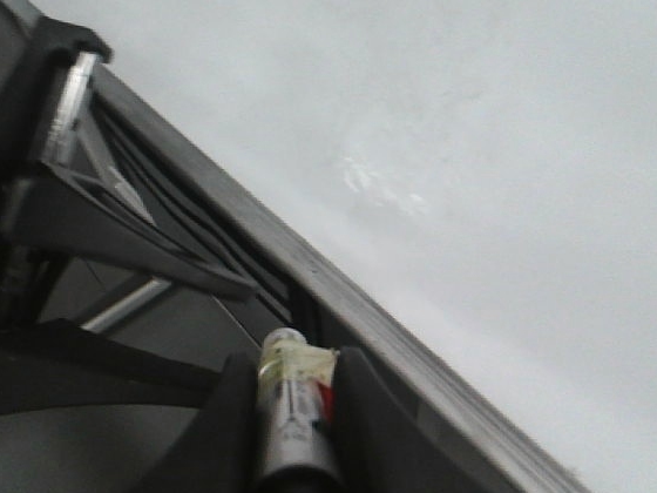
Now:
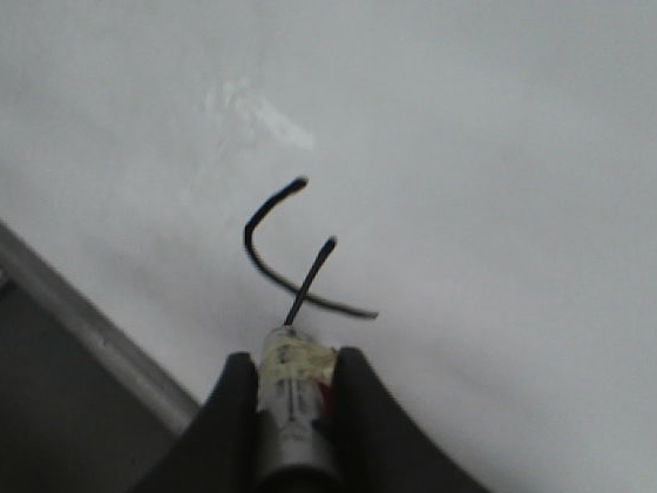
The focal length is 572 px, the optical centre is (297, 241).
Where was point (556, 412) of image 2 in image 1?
out of view
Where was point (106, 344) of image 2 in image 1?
[321, 271]
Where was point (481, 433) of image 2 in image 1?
out of view
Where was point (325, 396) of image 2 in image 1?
on the gripper
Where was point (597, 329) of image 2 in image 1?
out of view
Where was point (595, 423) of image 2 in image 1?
out of view
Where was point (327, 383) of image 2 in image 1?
on the gripper
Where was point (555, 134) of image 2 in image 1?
out of view
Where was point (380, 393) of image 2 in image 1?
on the gripper
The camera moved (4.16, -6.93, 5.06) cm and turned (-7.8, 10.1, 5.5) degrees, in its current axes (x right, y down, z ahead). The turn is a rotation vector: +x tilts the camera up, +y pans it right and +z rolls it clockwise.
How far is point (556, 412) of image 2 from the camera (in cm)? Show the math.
In image 1: out of view, so can't triangulate
Depth: about 16.8 cm
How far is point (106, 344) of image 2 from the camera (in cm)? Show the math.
In image 1: (321, 271)
Lens distortion: small
Without the rotation = (321, 271) rotated by (7.8, -10.1, -5.5) degrees = (219, 195)
Parallax in y = 195 - 344 = -149 px
Pixels from centre = 195 - 241 = -46 px
Depth = (focal length * move down - pixels from centre * move ahead) / parallax = (572 * (-6.93) - (-46) * 5.06) / (-149) = (-3963.96 - (-232.76)) / (-149) = -3731.2 / (-149) = 25.0 cm
